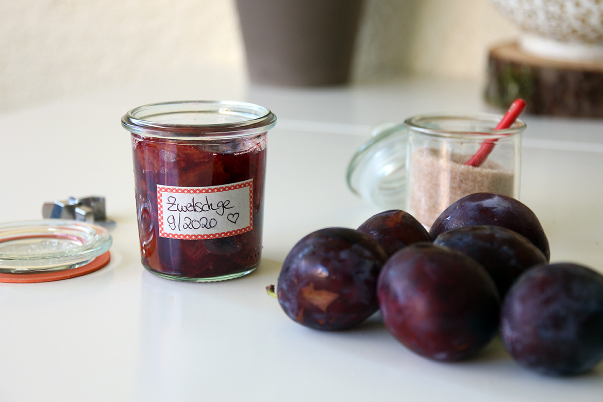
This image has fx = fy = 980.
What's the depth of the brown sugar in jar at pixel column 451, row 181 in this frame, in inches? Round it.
20 inches
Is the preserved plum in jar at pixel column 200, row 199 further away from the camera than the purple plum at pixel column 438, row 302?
Yes
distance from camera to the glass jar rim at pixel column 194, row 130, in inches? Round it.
17 inches
